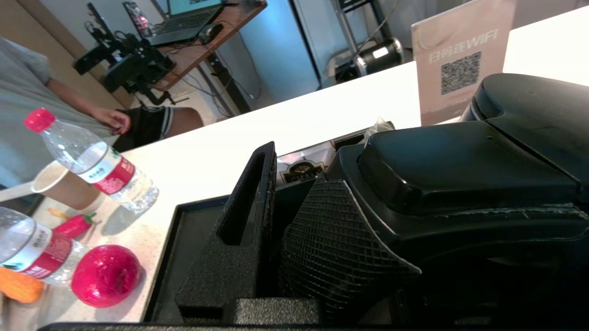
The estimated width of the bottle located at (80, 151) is 6.1 cm.
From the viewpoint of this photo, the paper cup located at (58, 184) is 51.1 cm away.
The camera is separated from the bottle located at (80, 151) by 42.6 cm.
